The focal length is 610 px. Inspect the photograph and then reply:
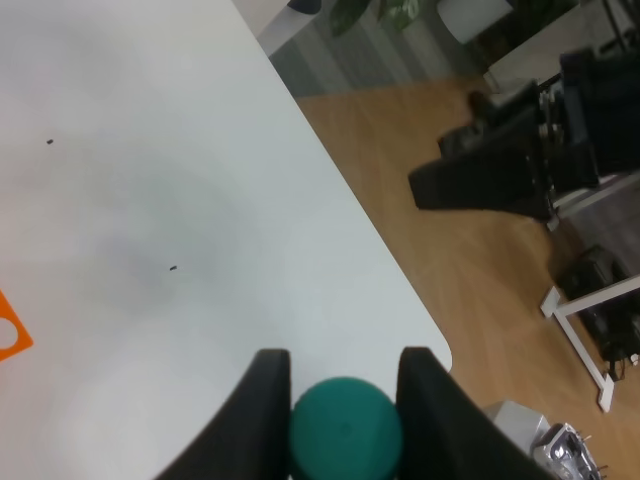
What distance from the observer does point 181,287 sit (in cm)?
45.2

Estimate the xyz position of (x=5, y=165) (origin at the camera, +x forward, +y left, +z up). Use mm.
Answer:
(401, 202, 48)

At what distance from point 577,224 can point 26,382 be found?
2863 mm

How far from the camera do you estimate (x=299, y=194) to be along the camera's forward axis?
60.2 centimetres

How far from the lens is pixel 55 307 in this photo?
0.376m

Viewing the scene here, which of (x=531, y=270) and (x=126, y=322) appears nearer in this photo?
(x=126, y=322)

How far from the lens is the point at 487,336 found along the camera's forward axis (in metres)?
1.838

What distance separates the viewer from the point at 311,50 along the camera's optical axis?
183.8 cm

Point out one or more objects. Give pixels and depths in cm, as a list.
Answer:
- wooden floor (423, 127): 220.2 cm

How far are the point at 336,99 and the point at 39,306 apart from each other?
4.992ft

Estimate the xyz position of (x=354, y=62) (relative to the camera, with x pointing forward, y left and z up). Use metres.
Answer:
(2.032, -0.114, 0.587)

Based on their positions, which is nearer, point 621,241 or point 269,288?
point 269,288

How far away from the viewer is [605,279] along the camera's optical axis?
265.3 centimetres

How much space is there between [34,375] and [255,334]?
0.168m

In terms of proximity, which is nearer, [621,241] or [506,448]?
[506,448]

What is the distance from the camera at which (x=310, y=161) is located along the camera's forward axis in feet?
2.110

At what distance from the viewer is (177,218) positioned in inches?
18.94

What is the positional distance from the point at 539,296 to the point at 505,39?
4.160 ft
